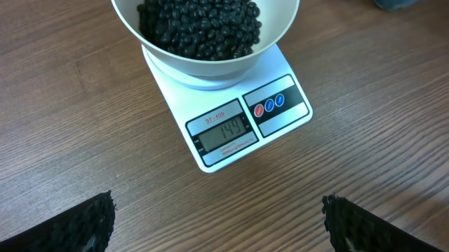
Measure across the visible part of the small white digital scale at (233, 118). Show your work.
Actual size ≈ 14.9 cm
Opposite edges: (172, 112), (283, 56)
Size in pixels = √((283 − 172)² + (112 − 56)²) = 124 px
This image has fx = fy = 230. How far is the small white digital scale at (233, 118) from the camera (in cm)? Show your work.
Distance = focal length × actual size / size in pixels = 230 × 14.9 / 124 = 27.6 cm
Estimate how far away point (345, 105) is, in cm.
30.0
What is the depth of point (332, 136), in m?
0.288
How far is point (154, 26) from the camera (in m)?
0.229
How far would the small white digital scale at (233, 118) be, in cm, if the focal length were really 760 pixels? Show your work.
Distance = focal length × actual size / size in pixels = 760 × 14.9 / 124 = 91.3 cm
